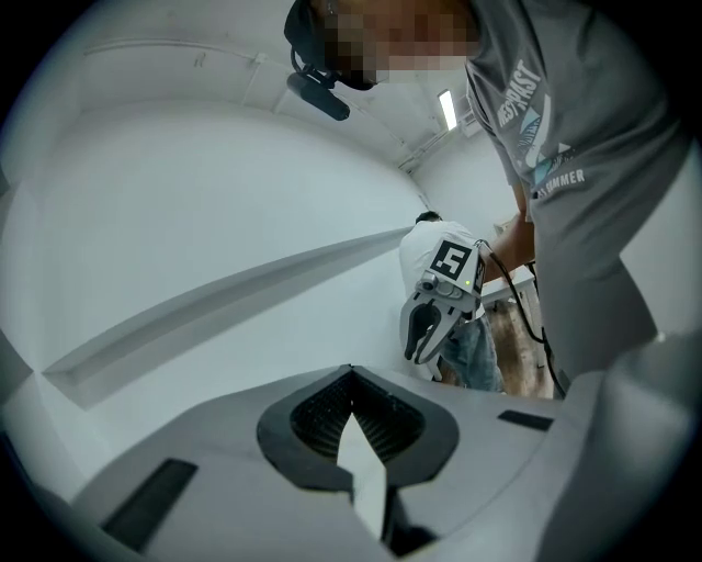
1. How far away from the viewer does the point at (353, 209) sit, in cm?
116.4 cm
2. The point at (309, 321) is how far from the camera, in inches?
30.1 in
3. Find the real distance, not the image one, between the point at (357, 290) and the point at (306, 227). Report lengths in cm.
48.6 cm
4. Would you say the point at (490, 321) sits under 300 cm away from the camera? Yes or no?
yes
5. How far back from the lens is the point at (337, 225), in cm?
96.9 cm
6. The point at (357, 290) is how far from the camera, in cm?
104.3 cm
